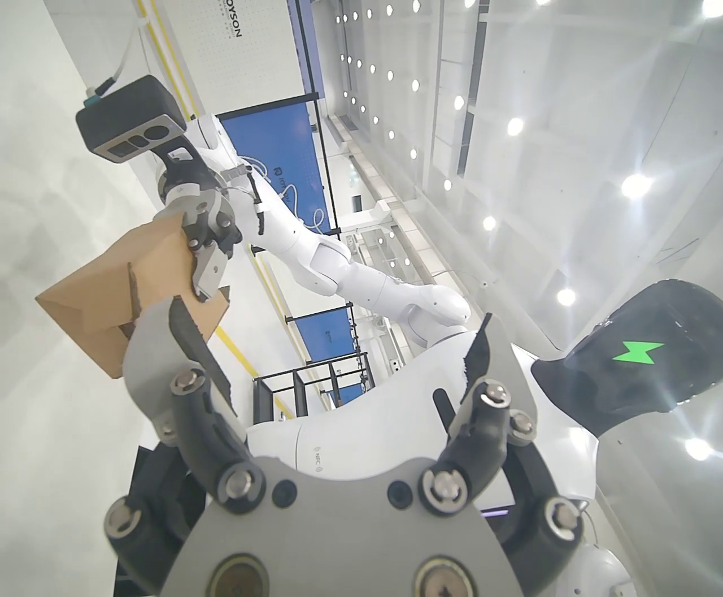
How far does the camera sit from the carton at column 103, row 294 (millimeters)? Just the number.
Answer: 164
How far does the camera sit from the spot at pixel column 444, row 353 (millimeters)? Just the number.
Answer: 452
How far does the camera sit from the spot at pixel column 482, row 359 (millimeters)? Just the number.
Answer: 98
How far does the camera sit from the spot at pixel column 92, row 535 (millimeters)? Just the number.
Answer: 262
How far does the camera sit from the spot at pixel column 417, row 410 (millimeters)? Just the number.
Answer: 414
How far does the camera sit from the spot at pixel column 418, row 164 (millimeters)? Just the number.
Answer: 6075
